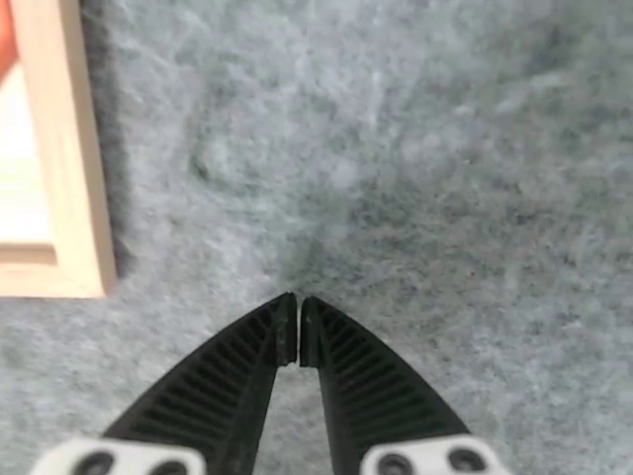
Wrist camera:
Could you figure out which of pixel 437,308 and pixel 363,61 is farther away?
pixel 437,308

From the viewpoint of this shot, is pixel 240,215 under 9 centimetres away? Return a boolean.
false

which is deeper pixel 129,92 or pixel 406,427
pixel 129,92

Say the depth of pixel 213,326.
13.0 centimetres

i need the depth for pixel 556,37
10.4 centimetres

